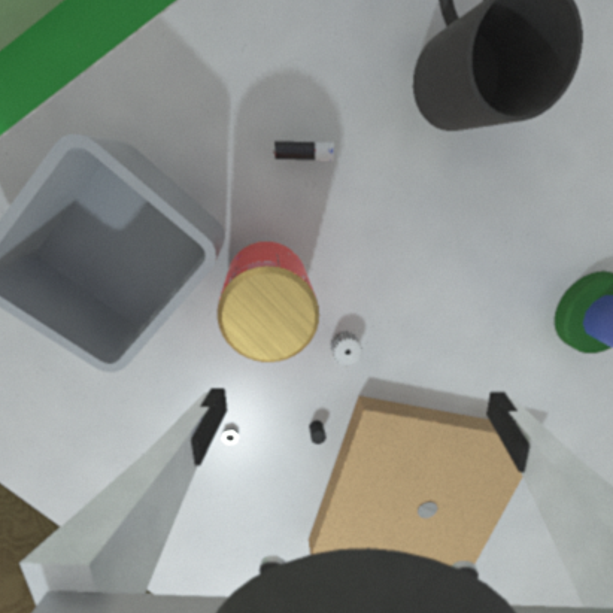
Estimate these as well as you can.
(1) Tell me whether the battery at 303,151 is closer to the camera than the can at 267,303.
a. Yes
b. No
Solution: b.
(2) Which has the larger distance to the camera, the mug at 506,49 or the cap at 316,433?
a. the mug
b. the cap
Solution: b.
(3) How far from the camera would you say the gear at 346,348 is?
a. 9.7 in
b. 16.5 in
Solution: b.
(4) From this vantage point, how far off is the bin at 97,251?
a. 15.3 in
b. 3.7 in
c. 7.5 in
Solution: a.
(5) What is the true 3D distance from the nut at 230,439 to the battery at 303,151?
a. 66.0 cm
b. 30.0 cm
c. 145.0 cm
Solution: b.
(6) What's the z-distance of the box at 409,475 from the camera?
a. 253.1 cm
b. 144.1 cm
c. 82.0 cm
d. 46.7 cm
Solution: d.
